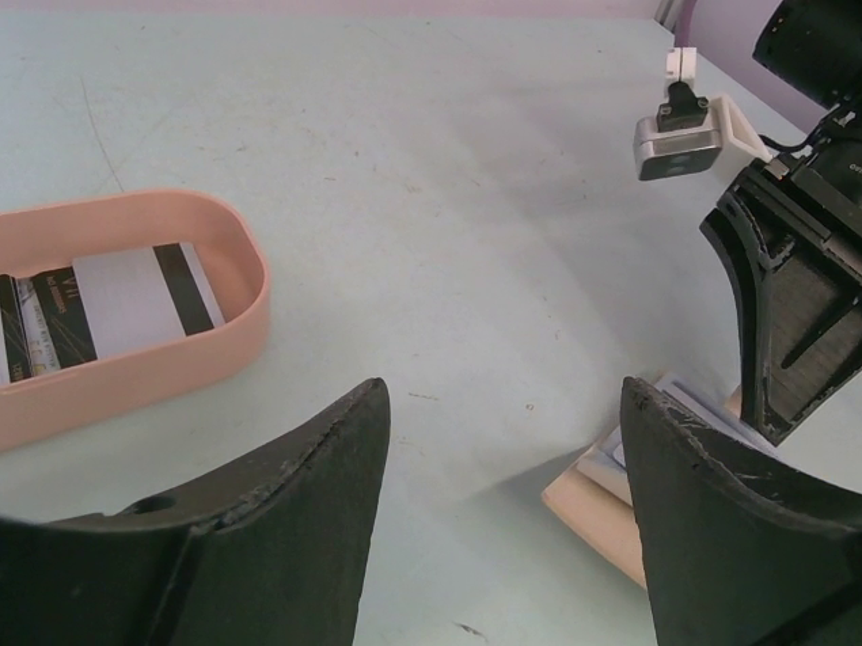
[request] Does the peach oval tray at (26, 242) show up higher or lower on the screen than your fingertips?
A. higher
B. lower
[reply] A
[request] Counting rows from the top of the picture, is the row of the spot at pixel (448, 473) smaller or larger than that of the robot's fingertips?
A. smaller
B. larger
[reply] B
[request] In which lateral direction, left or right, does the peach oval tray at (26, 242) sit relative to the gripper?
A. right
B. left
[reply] B
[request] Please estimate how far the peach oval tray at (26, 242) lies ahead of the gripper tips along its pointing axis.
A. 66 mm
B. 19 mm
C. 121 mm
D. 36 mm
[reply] C
